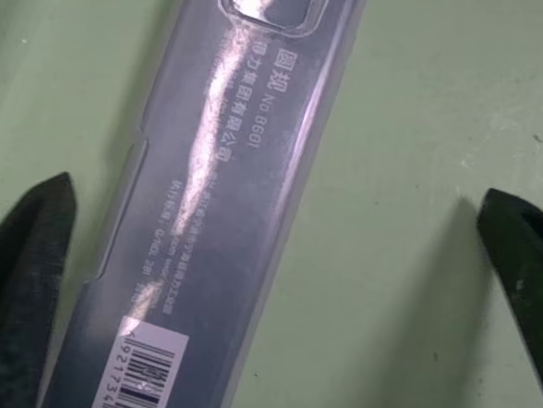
> Find the distance between point (114, 120) and the camera.
Point (114, 120) lies at roughly 131 millimeters from the camera.
> How far from the camera would you say point (400, 303) is?
Point (400, 303) is at a depth of 131 millimeters.
> How much distance separates the camera from point (232, 81)?
The z-distance from the camera to point (232, 81) is 117 millimeters.
> How far off is point (429, 380) from whoever took this picture?
Point (429, 380) sits 130 millimeters from the camera.
> Find the depth of point (174, 119).
The range from the camera to point (174, 119) is 116 millimeters.
> Range to point (229, 368)?
Point (229, 368) sits 113 millimeters from the camera.
